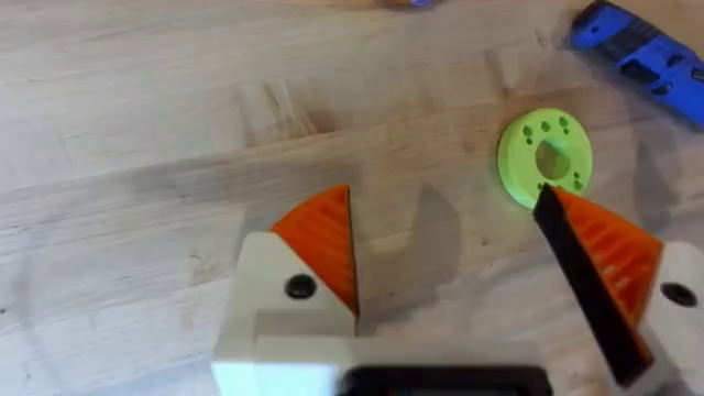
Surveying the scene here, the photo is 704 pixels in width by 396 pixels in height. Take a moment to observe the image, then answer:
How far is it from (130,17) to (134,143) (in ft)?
0.17

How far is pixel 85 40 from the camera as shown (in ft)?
0.51

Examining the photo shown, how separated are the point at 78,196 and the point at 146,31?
0.234 ft

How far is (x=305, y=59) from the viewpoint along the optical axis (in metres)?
0.18

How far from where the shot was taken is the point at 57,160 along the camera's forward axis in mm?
153

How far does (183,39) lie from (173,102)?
27 mm

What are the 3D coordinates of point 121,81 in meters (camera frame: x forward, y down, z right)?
(0.160, -0.048, -0.091)

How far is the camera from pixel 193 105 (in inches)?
6.60

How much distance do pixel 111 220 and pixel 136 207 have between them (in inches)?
0.41

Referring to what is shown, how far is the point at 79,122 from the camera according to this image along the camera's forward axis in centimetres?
15.5

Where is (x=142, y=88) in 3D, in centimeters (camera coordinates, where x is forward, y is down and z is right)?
(16.2, -4.6, -8.4)

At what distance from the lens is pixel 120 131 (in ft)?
0.52

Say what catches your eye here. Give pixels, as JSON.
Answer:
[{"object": "lime-green holed disc", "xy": [546, 162]}]

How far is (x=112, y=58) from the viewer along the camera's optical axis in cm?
15.9

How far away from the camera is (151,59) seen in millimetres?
163
